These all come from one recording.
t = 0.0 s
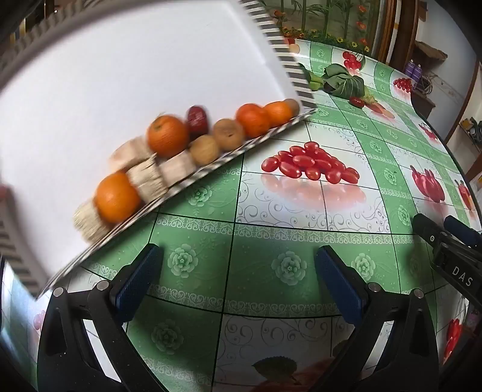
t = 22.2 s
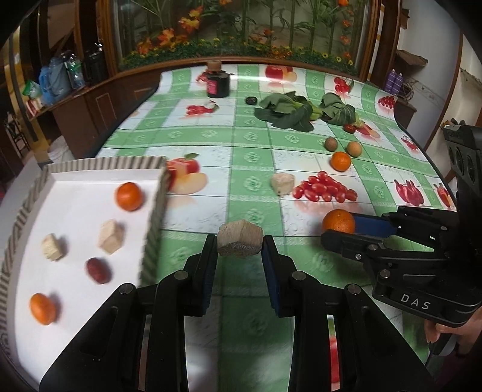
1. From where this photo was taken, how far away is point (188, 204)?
0.200 m
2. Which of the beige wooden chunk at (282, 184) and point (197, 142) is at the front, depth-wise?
The beige wooden chunk at (282, 184)
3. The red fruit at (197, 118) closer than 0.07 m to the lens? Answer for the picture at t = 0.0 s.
No
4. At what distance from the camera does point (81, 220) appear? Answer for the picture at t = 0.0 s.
0.085 m
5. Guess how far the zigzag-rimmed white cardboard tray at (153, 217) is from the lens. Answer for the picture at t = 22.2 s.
0.154 m
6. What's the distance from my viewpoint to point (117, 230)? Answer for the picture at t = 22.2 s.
0.151 m
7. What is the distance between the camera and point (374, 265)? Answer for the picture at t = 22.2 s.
0.089 m
